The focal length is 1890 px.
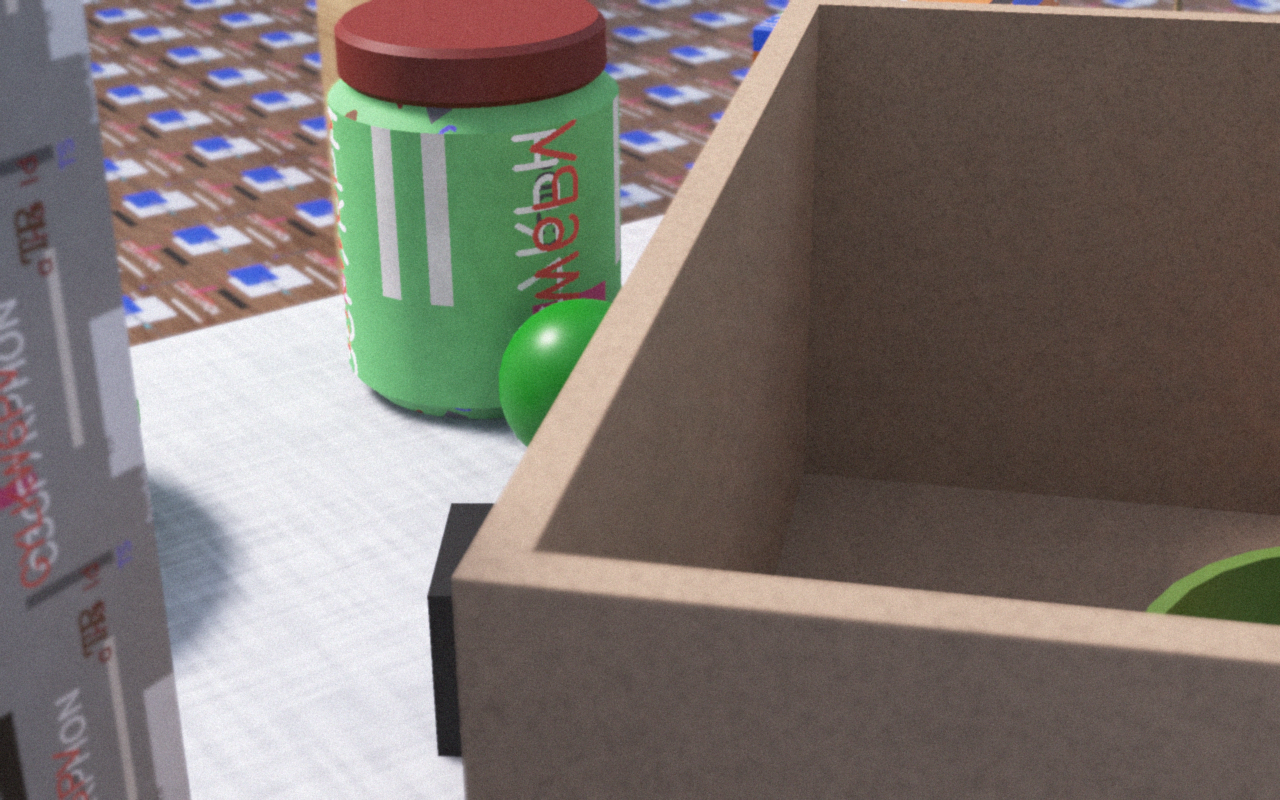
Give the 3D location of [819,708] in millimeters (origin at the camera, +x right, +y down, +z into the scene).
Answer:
(18, 31, 192)

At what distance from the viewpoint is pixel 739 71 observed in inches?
143.79

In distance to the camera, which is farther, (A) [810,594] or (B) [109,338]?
(B) [109,338]

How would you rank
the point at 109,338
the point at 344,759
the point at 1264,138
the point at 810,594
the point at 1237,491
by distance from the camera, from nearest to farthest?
the point at 810,594 → the point at 109,338 → the point at 344,759 → the point at 1264,138 → the point at 1237,491

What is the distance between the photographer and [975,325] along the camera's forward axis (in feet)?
1.447

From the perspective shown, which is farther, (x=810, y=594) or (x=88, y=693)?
(x=88, y=693)

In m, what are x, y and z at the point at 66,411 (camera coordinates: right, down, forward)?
(-0.066, 0.001, 0.216)

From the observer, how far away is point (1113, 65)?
40.9cm

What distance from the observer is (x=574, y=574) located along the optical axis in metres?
0.195

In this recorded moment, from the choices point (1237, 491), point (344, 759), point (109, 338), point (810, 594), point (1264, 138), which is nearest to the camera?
point (810, 594)

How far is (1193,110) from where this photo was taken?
41.0 centimetres

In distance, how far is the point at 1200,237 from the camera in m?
0.421

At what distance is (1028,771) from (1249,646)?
0.025 metres

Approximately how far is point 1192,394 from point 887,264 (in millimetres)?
77

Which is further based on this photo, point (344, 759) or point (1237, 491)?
point (1237, 491)

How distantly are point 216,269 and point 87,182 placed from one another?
8.454 feet

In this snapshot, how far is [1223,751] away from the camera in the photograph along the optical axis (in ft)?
0.604

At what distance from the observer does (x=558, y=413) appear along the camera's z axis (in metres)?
0.230

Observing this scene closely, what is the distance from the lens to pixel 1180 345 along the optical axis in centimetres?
43.3

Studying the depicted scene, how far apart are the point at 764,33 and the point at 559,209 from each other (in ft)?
0.373

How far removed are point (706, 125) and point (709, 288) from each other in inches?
120.97

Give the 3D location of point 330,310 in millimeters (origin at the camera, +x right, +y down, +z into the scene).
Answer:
(-94, -27, 573)

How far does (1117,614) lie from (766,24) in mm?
397
